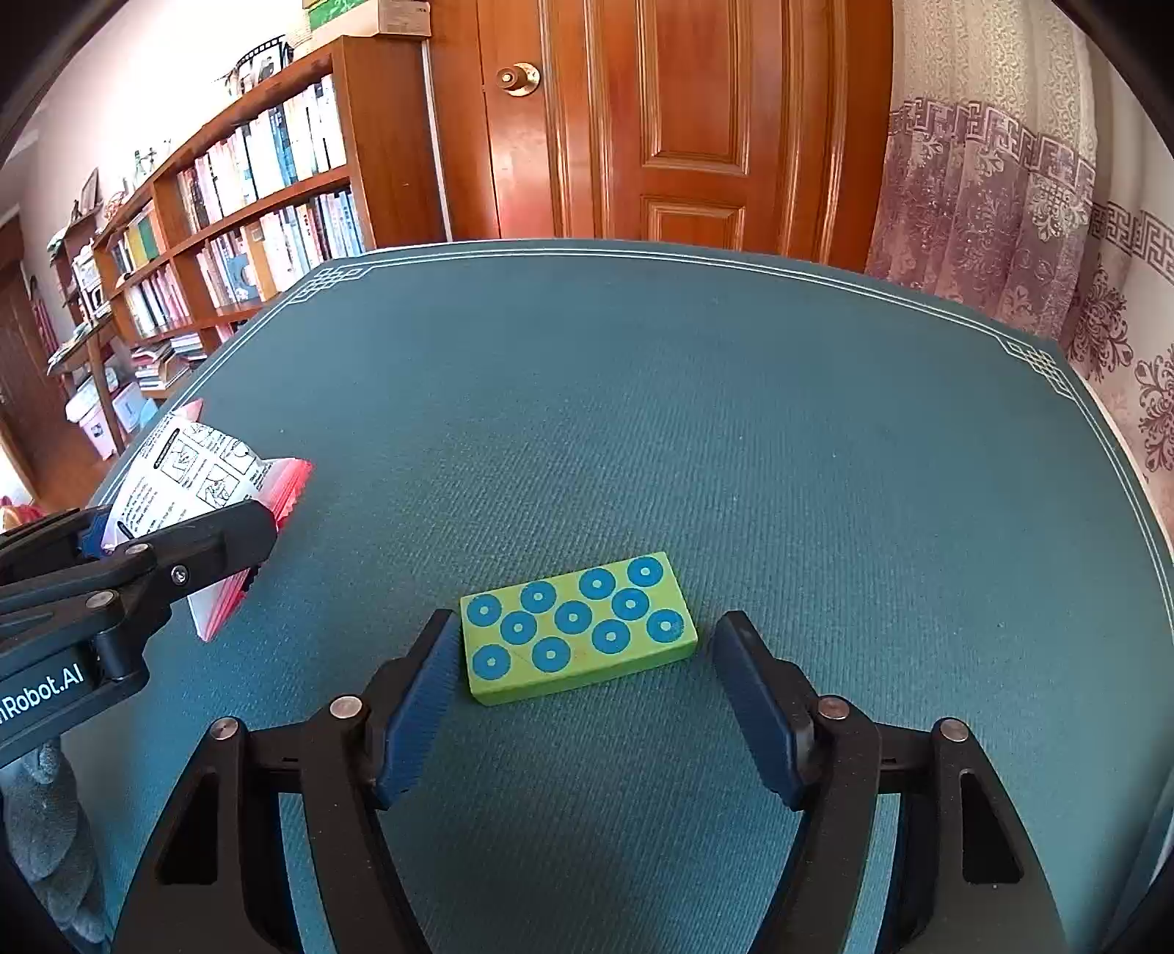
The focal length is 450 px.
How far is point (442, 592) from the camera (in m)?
0.14
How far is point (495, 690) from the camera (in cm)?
10.4
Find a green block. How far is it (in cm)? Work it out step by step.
Pixel: (596, 624)
Edge pixels: (466, 654), (684, 604)
Size in pixels = sqrt((684 - 466)^2 + (654 - 604)^2) = 224 px
True size: about 5.9 cm
Depth = focal length * true size / size in pixels = 450 * 5.9 / 224 = 11.9 cm
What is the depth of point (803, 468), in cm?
16.1
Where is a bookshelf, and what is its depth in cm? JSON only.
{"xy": [389, 173], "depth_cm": 59.8}
